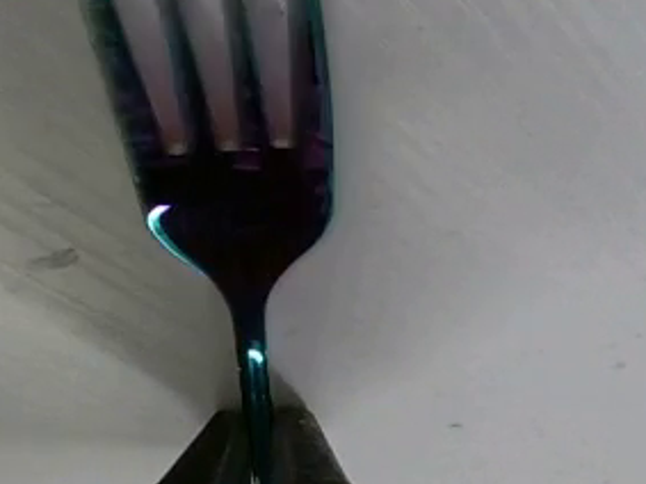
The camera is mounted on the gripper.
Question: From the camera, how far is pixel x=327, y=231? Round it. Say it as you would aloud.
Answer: Four inches

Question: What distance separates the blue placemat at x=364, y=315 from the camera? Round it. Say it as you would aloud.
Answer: Not in this picture

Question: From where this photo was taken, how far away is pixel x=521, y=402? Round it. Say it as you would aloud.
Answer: Six inches

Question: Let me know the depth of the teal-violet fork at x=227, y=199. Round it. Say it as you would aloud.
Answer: Four inches

